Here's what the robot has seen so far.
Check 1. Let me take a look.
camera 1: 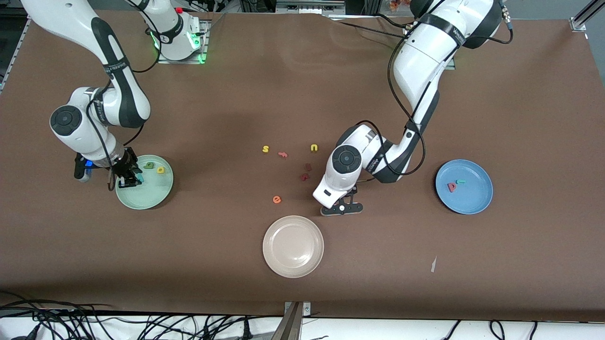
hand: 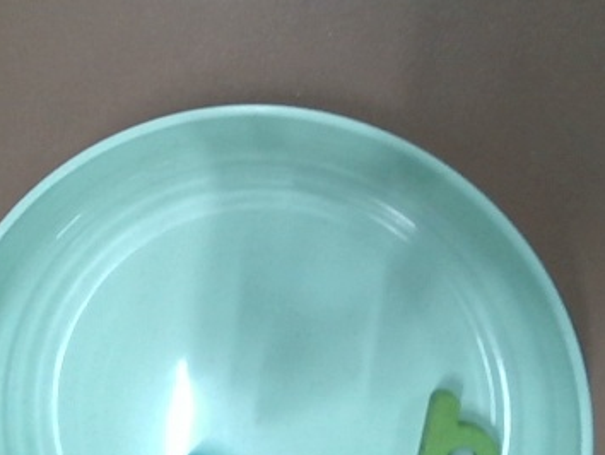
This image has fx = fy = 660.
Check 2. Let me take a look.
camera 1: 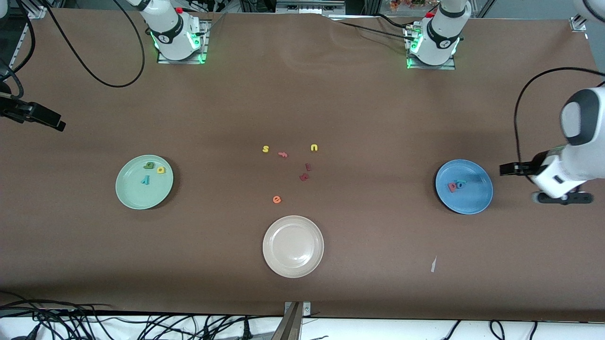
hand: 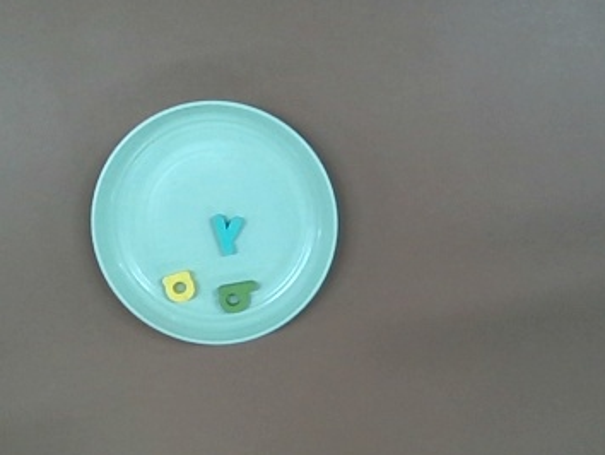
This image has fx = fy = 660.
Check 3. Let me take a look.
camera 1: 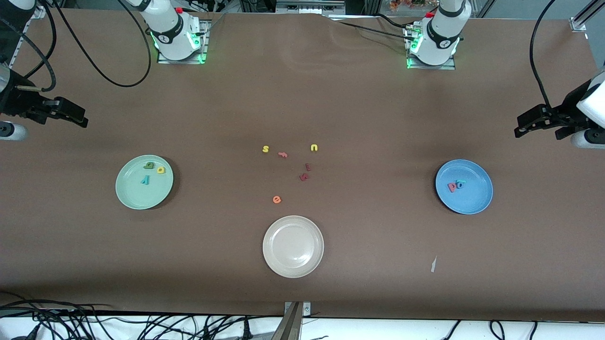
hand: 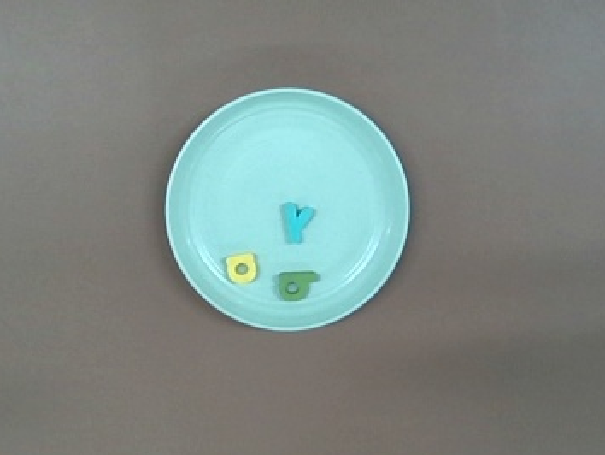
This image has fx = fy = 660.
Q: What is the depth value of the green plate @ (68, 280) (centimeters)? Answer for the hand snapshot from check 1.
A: It's roughly 20.7 cm from the lens.
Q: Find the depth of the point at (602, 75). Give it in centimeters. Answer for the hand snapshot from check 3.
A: Close to 55.9 cm.
